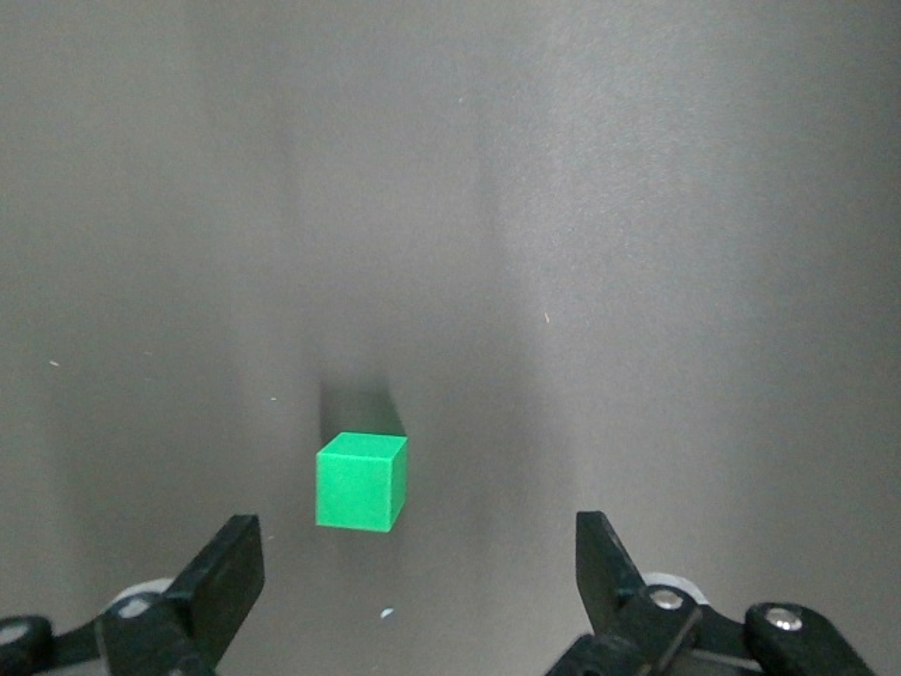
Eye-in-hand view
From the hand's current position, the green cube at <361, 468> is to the left.
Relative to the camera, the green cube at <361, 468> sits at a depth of 245 millimeters.
